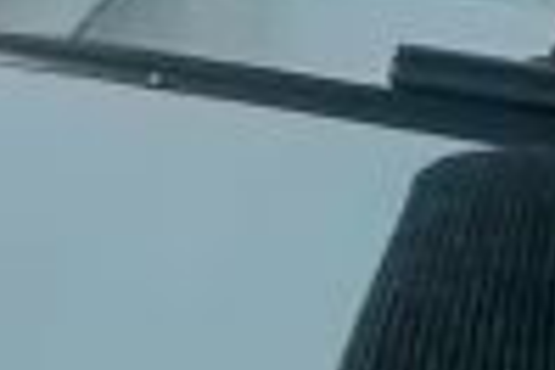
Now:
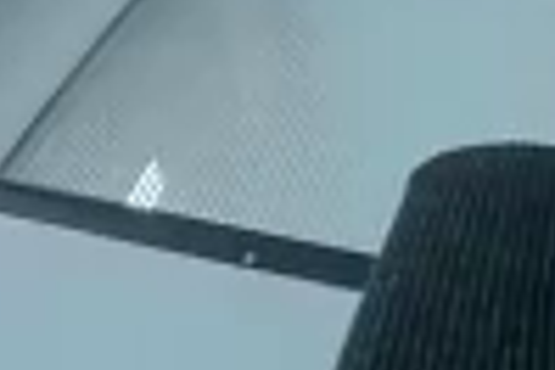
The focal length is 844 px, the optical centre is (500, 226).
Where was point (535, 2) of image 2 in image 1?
[506, 14]
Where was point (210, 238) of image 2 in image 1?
[117, 65]
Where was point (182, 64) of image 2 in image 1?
hidden
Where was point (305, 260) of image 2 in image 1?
[223, 84]
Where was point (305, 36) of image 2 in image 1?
[271, 46]
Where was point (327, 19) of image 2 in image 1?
[294, 30]
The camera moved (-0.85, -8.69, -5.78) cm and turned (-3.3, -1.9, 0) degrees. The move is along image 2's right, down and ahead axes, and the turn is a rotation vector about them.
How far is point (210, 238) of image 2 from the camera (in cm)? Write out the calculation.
Same point in image 1: (117, 65)
Lens distortion: too large to triangulate
Estimated depth ≈ 37.1 cm
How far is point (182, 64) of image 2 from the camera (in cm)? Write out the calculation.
Same point in image 1: hidden, so can't triangulate
Estimated depth ≈ 202.6 cm
